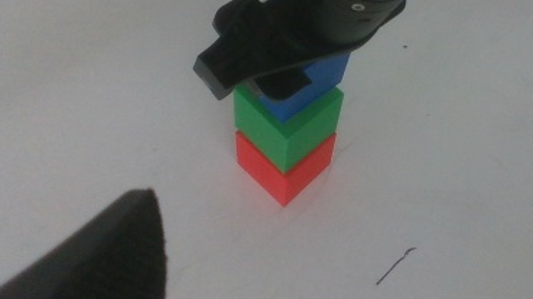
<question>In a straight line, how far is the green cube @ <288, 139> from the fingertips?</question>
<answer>approximately 27.3 cm</answer>
